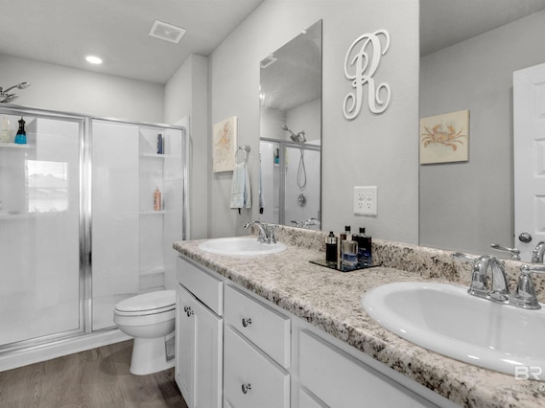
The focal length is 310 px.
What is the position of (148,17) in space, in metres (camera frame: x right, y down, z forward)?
(-0.92, -1.38, 2.27)

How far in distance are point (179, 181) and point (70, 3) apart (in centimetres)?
150

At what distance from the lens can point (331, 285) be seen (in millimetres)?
934

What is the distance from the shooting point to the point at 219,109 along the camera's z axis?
105 inches

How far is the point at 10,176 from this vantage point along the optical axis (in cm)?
226

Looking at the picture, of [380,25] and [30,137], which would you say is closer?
[380,25]

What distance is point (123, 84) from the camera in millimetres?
3385

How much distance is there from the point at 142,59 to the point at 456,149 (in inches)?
116

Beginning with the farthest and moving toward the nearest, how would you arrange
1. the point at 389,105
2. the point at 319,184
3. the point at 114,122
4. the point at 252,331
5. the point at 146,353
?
the point at 114,122 > the point at 146,353 > the point at 319,184 > the point at 389,105 > the point at 252,331

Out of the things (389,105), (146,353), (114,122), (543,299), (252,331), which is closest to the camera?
(543,299)

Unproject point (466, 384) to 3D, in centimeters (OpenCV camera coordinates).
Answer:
(28, 26, 44)

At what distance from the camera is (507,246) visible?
35.2 inches

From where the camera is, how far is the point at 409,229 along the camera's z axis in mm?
1196

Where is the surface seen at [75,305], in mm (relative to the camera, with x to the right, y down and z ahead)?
(-1595, 818, 2481)

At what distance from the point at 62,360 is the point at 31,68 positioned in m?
2.65

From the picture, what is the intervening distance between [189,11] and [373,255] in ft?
6.86

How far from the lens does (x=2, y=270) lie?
2.22 m

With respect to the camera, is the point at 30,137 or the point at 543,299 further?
the point at 30,137

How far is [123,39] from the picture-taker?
8.42 ft

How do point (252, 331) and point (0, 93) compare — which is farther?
point (0, 93)

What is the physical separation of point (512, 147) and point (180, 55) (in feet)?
9.12

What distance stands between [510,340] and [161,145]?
9.45ft

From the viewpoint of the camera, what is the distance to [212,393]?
1.29 metres
